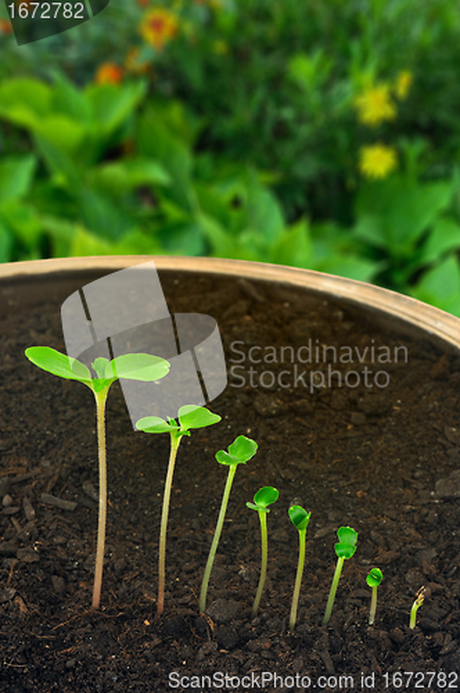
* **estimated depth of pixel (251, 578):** 25.8 centimeters
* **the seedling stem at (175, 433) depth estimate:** 23.9 centimeters
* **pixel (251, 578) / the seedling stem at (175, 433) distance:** 4.8 centimeters
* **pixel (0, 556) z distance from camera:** 26.0 centimeters
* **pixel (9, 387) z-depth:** 30.1 centimeters
